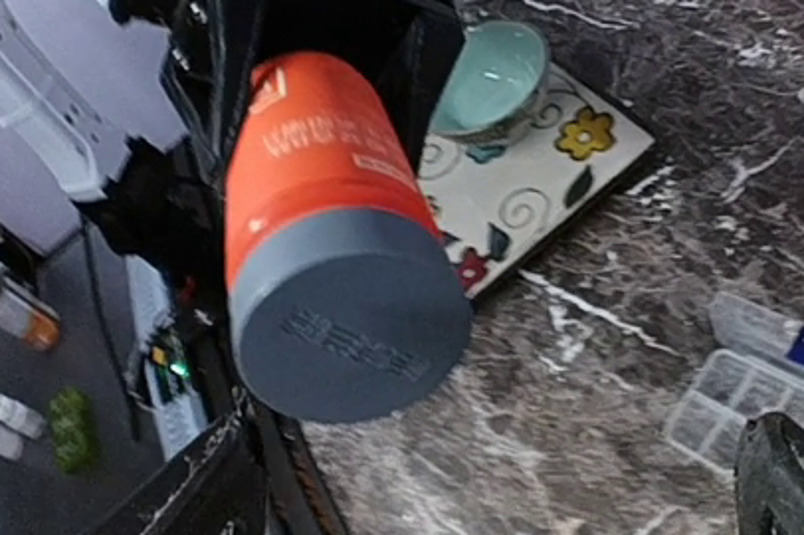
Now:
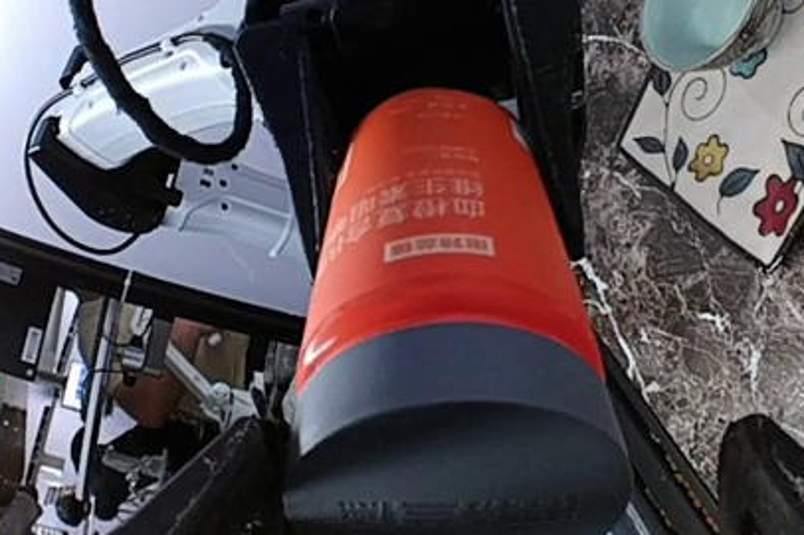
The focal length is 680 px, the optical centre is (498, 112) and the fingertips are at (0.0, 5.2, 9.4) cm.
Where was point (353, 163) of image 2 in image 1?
[290, 86]
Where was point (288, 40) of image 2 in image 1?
out of view
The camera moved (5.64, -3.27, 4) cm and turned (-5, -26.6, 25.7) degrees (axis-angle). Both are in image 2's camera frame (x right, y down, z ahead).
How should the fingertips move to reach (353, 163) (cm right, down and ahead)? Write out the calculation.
Same point in image 1: (290, 86)
Lens distortion: small
Corrected for the turn = (290, 86) rotated by (5, 26.6, -25.7) degrees = (598, 50)
Shift in x = 598 - 353 = 245 px
Pixels from centre = 598 - 498 = 100 px
Depth = (focal length * move right - pixels from centre * move ahead) / shift = (680 * 5.64 - 100 * 4) / 245 = (3835.2 - 400) / 245 = 3435.2 / 245 = 14.0 cm
Right of the camera = (x - centre x) * depth / focal length = (353 - 498) * 14.0 / 680 = -3.0 cm
Down from the camera = (y - centre y) * depth / focal length = (163 - 112) * 14.0 / 680 = 1.1 cm
Offset = (right, down, depth) - fingertips = (-3.0, 1.1, 14.0) - (0.0, 5.2, 9.4) = (-3.0, -4.1, 4.6) cm
Between the fingers? no
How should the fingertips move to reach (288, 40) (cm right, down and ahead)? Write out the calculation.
Same point in image 1: out of view, so can't triangulate
Depth by eye ≈ 17.9 cm
Right of the camera ≈ -5.7 cm
Down from the camera ≈ -2.0 cm
Offset = (right, down, depth) - fingertips = (-5.7, -2.0, 17.9) - (0.0, 5.2, 9.4) = (-5.7, -7.2, 8.5) cm
Between the fingers? no
